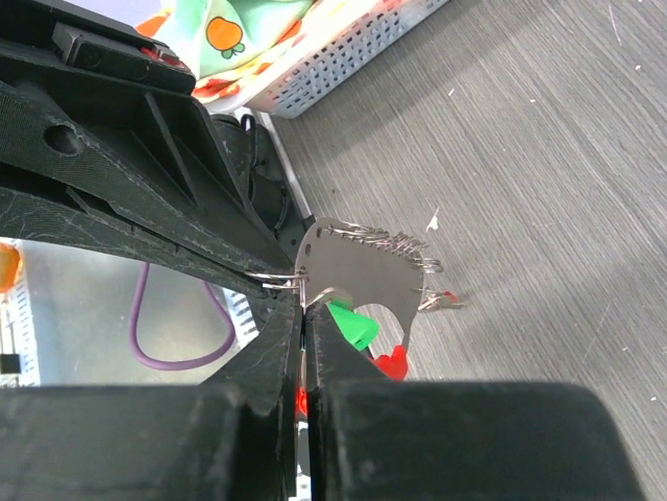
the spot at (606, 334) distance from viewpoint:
32.5 cm
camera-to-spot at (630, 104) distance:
34.6 cm
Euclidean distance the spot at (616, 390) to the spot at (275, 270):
28.5 cm
